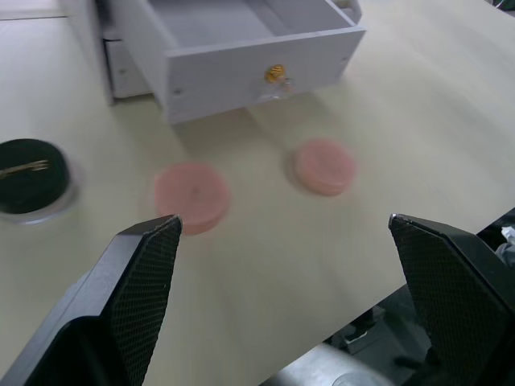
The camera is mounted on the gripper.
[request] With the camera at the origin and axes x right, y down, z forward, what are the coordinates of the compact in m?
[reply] (-0.136, -0.003, 0.193)
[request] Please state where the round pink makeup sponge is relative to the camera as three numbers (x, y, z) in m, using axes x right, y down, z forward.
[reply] (-0.049, -0.001, 0.233)
